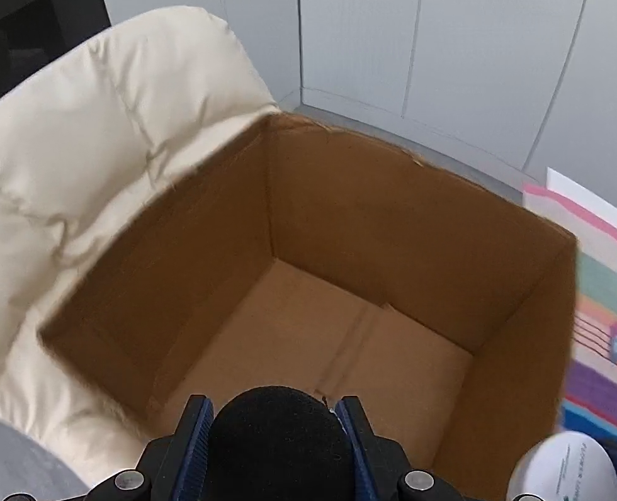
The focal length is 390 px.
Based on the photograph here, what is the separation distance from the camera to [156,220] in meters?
0.272

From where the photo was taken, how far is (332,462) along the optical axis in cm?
8.9

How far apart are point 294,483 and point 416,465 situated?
31.8 centimetres

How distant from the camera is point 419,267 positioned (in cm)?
38.2

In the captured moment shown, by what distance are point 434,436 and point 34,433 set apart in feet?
1.294

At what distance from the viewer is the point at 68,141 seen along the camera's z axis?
0.318m

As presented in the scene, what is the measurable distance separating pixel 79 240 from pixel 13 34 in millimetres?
508

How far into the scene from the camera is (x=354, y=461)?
0.090m

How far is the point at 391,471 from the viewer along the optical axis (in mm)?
79

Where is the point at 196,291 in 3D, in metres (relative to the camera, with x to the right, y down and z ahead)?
(-0.110, 0.039, 0.369)

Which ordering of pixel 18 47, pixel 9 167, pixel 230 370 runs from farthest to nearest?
1. pixel 18 47
2. pixel 230 370
3. pixel 9 167

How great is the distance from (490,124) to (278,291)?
1.058m

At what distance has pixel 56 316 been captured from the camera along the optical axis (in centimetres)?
19.8

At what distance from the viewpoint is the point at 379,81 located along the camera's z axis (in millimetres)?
1278

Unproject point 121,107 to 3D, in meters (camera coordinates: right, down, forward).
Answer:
(-0.196, -0.163, 0.365)

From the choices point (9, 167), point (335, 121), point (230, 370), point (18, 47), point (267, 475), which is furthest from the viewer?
point (335, 121)

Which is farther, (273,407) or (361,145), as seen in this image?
(361,145)

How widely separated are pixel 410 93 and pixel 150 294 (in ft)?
3.991

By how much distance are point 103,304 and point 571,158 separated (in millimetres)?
1328

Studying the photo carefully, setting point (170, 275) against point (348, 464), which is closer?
point (348, 464)

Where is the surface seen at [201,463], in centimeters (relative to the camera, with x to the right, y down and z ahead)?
(-2.8, 5.7, 9.0)

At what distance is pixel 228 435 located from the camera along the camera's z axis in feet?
0.317

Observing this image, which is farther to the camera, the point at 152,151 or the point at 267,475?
the point at 152,151
